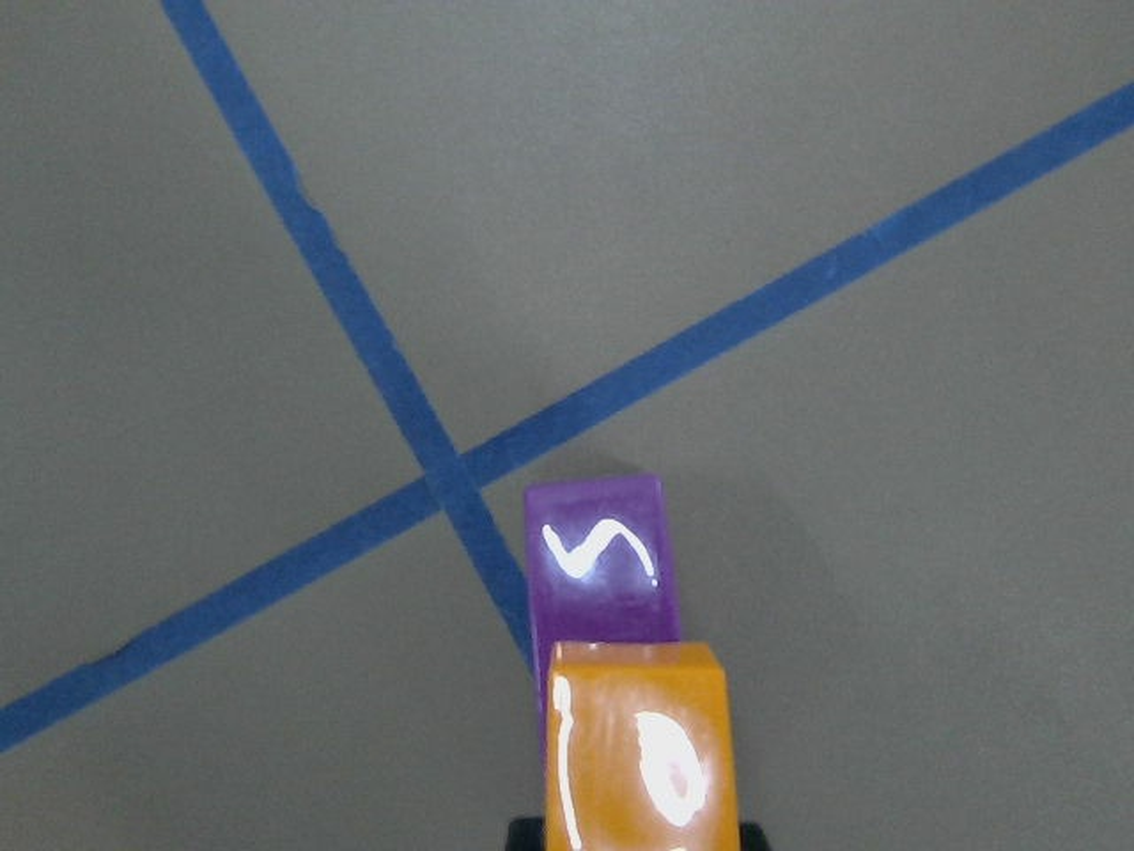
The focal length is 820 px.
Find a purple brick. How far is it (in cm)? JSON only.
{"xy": [603, 564], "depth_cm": 17.6}
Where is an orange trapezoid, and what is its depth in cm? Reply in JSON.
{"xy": [638, 754], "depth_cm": 13.9}
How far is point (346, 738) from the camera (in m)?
0.204
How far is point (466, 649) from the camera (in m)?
0.204
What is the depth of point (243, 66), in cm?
21.4
